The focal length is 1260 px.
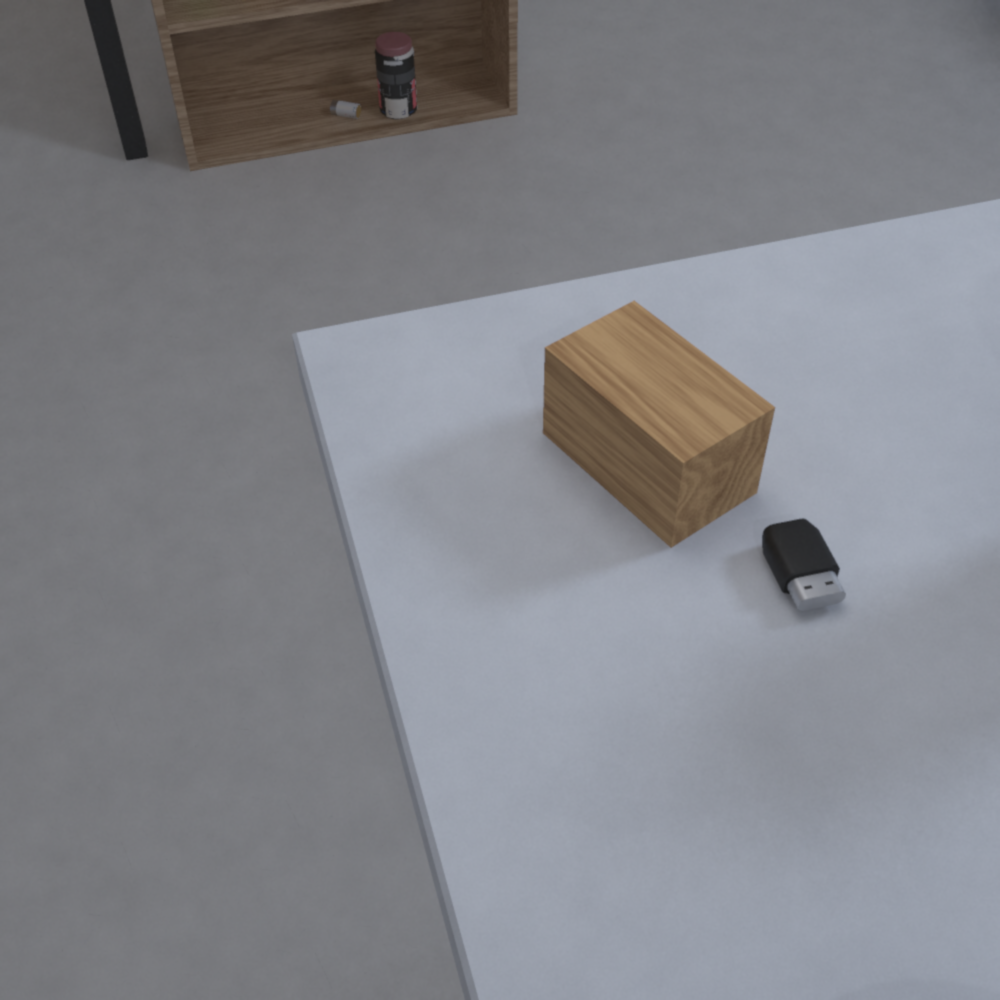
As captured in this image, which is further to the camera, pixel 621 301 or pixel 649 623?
pixel 621 301

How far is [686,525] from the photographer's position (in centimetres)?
46.1

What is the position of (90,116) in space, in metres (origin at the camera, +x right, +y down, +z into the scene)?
(-0.752, -0.705, 2.313)

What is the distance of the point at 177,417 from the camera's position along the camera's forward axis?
178.3 cm

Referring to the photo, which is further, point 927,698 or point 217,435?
point 217,435

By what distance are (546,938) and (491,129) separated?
206.4 centimetres

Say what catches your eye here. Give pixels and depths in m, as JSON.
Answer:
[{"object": "plug", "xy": [802, 564], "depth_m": 0.443}]

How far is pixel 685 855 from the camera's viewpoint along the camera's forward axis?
0.383m

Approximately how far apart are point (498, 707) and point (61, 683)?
3.917 feet

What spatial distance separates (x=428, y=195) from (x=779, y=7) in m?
0.946

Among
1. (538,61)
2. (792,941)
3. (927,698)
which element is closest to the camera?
(792,941)

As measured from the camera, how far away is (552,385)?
0.479m

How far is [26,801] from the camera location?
4.536 feet

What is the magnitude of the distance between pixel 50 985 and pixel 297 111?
1.581m

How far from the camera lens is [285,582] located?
1.583 meters

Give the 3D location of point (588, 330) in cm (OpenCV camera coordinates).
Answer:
(3.4, -6.4, 47.7)

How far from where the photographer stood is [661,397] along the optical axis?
1.482ft

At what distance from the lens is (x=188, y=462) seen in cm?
172.4
